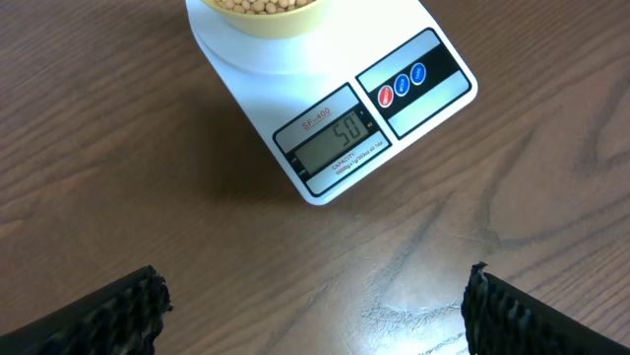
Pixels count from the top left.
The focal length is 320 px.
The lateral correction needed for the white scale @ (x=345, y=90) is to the right.
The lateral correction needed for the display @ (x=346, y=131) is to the right.
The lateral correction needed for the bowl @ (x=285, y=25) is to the left.
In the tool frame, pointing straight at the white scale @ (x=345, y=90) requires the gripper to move up.
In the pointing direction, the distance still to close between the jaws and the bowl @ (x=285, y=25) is 13.7 cm.
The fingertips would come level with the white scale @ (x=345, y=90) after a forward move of 16.2 cm.
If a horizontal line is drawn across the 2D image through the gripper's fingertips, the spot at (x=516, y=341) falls below it.
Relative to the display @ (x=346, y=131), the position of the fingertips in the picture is lower.
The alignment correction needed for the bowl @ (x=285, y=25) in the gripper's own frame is 1.8 cm left and 7.0 cm up.
